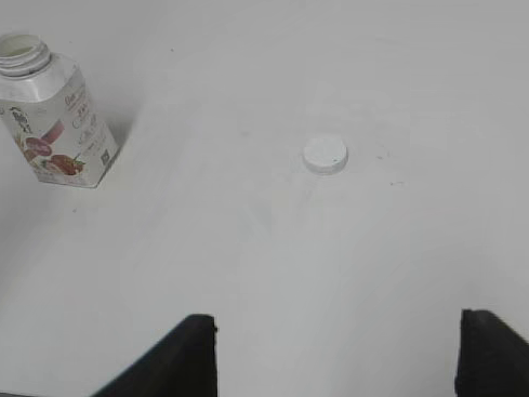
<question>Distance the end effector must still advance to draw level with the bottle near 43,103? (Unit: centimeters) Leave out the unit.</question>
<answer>31.2</answer>
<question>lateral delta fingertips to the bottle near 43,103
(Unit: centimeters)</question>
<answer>left: 21.3</answer>
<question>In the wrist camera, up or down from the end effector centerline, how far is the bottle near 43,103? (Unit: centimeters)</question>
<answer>up: 0.1</answer>
